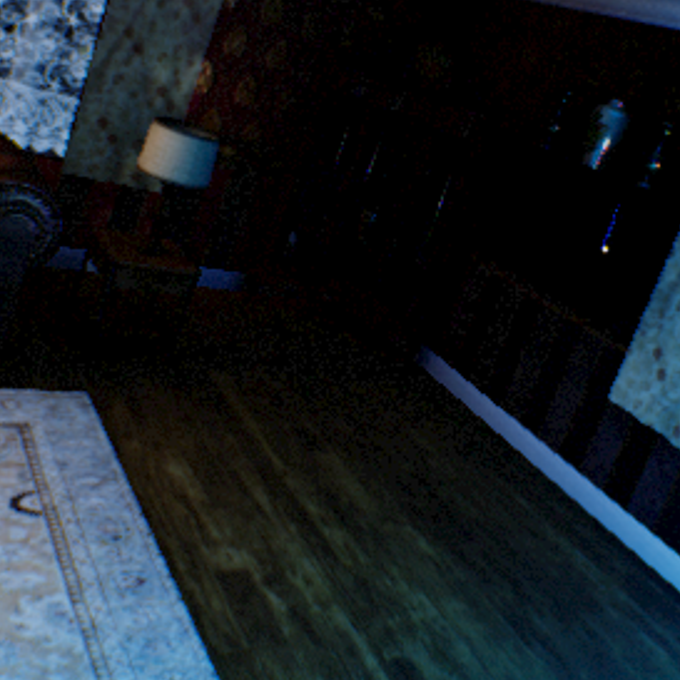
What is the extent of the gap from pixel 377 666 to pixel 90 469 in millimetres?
1521

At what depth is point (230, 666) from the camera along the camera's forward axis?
10.0 ft

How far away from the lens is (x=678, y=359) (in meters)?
4.46

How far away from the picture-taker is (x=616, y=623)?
13.2ft

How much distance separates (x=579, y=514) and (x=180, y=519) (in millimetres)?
2528

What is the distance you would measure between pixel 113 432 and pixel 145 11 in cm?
286

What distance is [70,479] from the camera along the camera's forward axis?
3.69m

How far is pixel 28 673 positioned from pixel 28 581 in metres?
0.42

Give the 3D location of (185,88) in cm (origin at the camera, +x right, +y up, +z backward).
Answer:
(-108, 182, -563)

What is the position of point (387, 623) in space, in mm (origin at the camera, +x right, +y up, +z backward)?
(223, -1154, -3518)

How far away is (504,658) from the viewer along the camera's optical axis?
3541mm

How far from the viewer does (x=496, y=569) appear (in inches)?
163

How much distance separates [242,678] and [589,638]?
1730mm

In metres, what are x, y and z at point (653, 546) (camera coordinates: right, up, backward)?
(1.84, -1.17, -4.66)

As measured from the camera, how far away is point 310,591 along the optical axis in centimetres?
356

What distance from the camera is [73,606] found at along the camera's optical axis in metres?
3.04

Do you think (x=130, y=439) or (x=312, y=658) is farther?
(x=130, y=439)

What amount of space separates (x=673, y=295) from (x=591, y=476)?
1291 millimetres

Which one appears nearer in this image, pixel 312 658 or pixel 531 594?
pixel 312 658

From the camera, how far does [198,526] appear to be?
12.2 feet
